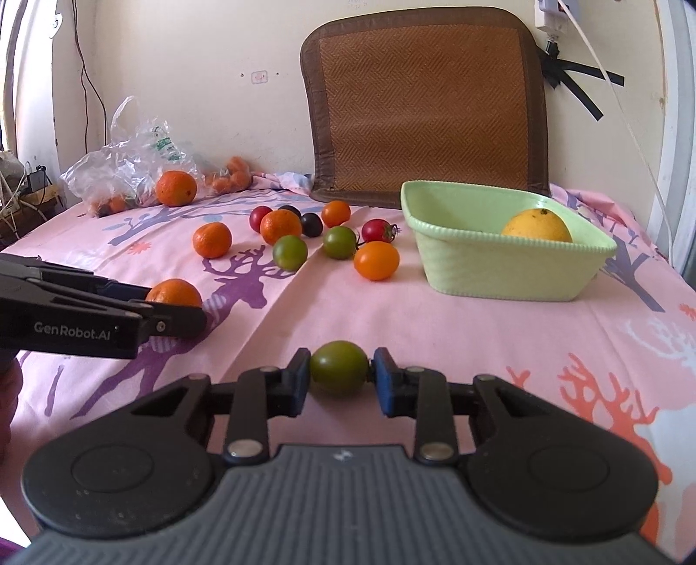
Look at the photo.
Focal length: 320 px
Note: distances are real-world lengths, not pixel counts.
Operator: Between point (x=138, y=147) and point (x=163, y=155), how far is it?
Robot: 6 centimeters
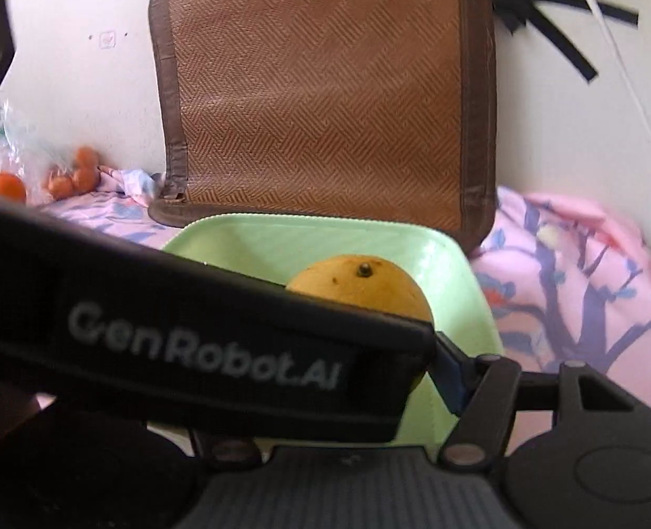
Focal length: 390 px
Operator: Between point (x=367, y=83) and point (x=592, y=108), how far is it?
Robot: 24 centimeters
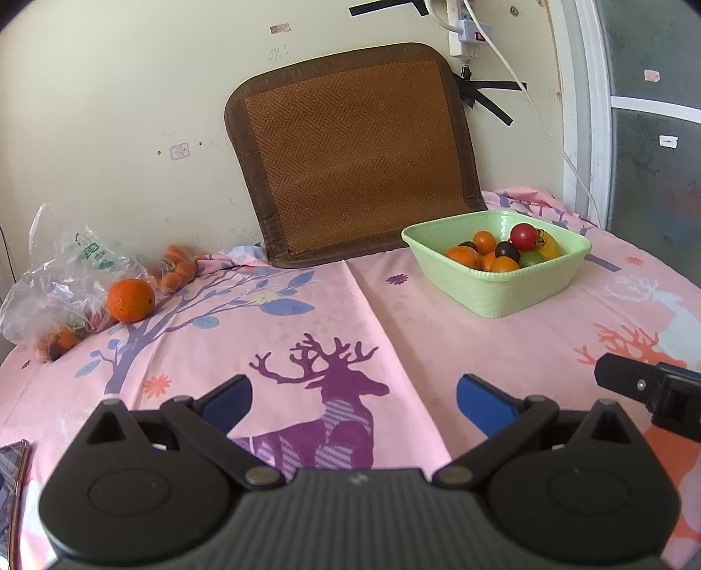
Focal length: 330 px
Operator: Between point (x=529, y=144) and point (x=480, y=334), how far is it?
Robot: 50 centimeters
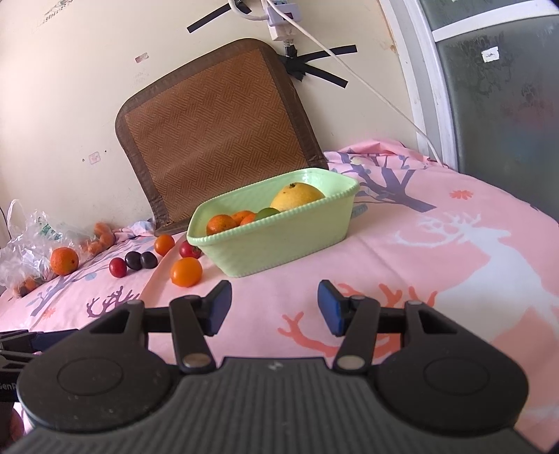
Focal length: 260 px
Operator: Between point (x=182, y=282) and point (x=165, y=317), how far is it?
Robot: 17 centimeters
